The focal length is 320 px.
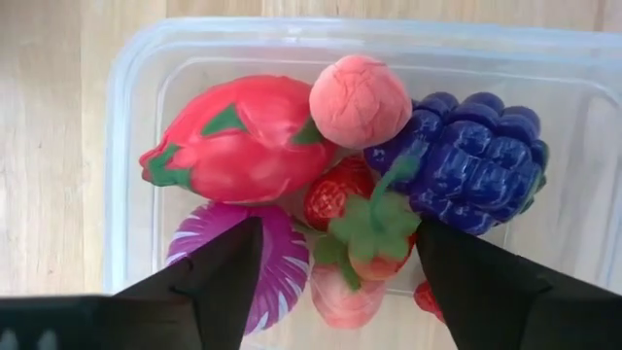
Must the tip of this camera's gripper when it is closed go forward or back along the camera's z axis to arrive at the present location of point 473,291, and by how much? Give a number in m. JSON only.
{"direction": "back", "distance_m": 0.035}

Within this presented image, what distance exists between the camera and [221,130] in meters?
0.098

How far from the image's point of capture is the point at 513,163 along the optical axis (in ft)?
0.300

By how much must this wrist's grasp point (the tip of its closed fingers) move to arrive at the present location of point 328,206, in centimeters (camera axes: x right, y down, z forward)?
(-0.4, -0.9, 0.6)

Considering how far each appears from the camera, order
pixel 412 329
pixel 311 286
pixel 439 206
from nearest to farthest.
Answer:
pixel 439 206
pixel 311 286
pixel 412 329

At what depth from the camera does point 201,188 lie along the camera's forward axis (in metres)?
0.106

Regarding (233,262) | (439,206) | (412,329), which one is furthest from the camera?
(412,329)

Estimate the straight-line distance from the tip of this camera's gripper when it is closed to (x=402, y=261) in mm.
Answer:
22

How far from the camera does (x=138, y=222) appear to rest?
0.163 m

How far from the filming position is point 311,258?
12.5 cm

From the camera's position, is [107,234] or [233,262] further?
[107,234]

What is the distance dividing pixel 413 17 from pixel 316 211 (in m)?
0.094

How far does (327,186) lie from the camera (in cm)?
11.7

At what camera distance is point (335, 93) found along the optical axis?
0.298 ft

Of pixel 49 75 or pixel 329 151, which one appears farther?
pixel 49 75

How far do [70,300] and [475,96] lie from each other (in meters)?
0.113

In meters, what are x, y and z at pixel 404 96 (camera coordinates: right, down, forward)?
(0.027, -0.024, 0.092)

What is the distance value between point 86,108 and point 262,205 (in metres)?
0.117

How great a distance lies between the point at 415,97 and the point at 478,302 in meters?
0.092

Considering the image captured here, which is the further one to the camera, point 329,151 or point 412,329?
point 412,329

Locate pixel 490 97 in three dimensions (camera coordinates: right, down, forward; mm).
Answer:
(57, -26, 101)

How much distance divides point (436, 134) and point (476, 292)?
47 millimetres

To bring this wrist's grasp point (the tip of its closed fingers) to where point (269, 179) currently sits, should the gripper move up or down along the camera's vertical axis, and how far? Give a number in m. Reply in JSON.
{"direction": "up", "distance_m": 0.019}

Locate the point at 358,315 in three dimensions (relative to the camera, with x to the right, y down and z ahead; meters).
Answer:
(0.017, 0.054, 0.122)

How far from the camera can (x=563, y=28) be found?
0.128 meters

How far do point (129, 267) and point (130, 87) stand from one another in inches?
4.24

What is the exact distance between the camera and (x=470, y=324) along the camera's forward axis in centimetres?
7.6
